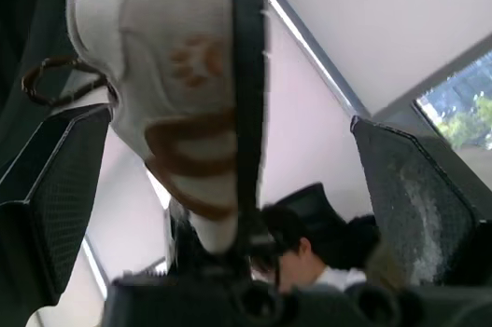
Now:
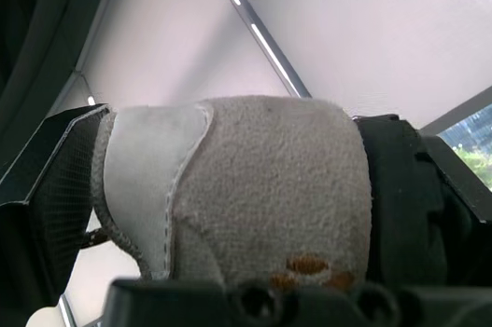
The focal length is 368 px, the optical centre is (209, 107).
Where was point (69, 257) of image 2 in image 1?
on the gripper
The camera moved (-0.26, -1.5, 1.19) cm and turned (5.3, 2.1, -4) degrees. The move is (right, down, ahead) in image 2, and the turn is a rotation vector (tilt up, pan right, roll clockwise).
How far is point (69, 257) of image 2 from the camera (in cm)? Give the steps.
In image 1: it moves with the camera, so can't triangulate
Estimated depth ≈ 7.5 cm
